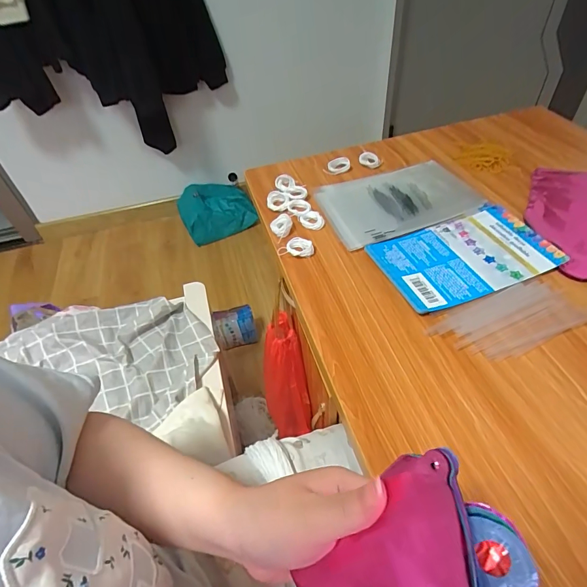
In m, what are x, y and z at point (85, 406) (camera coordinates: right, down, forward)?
(-0.191, 0.104, 0.348)

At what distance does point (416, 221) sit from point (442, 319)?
157 mm

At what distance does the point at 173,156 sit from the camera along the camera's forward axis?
5.544ft

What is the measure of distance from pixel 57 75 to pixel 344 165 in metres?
1.181

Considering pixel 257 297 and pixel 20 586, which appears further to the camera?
pixel 257 297

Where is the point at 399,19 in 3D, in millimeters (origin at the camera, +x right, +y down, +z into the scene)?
(459, -1186, 1639)

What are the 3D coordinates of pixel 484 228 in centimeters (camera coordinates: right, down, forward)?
(23.8, -8.1, 47.4)

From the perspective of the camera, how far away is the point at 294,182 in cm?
57.5

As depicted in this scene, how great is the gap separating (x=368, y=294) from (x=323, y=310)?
0.182 feet

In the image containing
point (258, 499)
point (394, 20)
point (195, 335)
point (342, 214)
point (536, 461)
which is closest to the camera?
point (258, 499)

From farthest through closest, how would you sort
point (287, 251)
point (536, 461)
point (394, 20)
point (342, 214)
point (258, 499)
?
point (394, 20)
point (342, 214)
point (287, 251)
point (536, 461)
point (258, 499)

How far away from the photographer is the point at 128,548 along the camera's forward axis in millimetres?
249

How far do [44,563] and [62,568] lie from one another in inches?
0.45

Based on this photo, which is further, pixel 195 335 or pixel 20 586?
pixel 195 335

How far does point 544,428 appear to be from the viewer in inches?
12.04

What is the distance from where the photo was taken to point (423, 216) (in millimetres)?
489

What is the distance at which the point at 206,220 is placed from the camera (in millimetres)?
1612

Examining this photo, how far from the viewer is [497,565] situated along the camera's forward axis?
18.2 cm

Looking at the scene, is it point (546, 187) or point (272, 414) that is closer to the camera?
point (546, 187)

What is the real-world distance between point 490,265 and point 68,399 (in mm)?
449

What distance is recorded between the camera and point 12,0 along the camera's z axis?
1009mm

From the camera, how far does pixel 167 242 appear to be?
5.643ft

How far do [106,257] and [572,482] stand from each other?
1.802 metres
